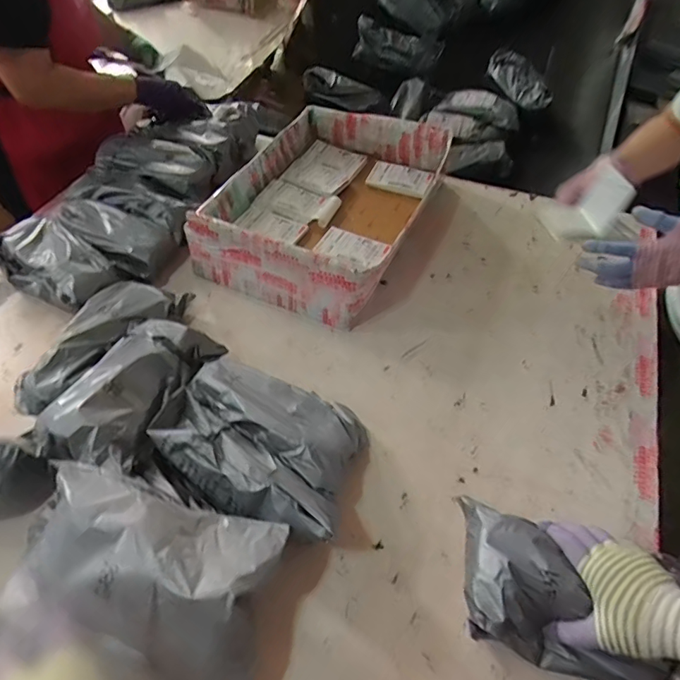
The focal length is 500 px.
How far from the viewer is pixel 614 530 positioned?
641 mm

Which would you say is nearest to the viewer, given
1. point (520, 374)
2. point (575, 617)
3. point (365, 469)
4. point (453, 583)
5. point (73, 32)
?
point (575, 617)

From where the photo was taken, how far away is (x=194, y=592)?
18.54 inches

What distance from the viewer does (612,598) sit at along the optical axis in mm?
506

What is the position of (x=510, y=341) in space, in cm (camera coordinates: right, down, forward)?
(28.5, 0.2, 83.2)

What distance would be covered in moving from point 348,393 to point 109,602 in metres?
0.40

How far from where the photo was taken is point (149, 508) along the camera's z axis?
519mm

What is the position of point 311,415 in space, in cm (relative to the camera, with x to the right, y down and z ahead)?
(-3.8, 10.0, 65.6)

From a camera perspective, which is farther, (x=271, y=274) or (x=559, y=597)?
(x=271, y=274)

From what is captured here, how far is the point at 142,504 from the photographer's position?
52.0cm

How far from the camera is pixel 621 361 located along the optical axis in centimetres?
81.3

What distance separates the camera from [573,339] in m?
0.83

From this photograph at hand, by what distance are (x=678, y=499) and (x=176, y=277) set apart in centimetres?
127.7

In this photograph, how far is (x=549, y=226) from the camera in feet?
2.46

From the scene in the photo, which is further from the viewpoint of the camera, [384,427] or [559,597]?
[384,427]

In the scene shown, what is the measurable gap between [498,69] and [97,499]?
145.5cm

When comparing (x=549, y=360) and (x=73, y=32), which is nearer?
(x=549, y=360)

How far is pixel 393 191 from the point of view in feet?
3.47

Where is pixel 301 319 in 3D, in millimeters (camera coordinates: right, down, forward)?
(-67, -36, 862)

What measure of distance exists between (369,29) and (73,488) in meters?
1.49

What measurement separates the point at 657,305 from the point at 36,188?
127.7cm

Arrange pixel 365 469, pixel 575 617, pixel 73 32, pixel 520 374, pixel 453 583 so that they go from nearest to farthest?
pixel 575 617, pixel 453 583, pixel 365 469, pixel 520 374, pixel 73 32

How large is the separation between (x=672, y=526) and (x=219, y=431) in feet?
4.07
